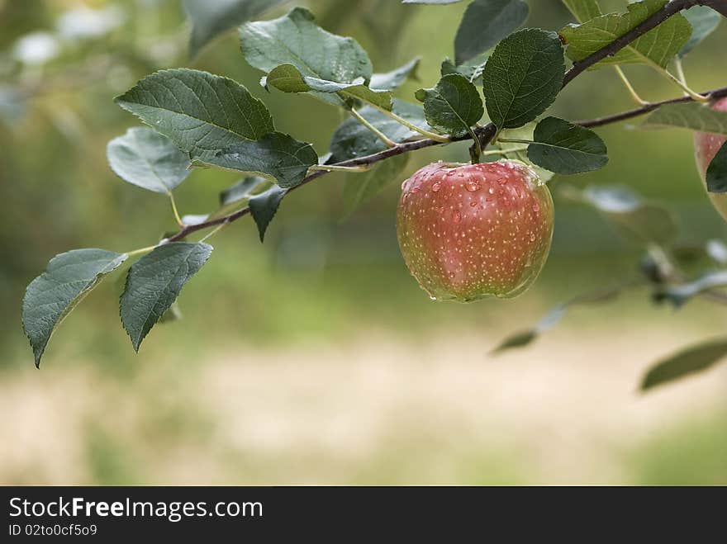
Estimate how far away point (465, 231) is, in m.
2.100
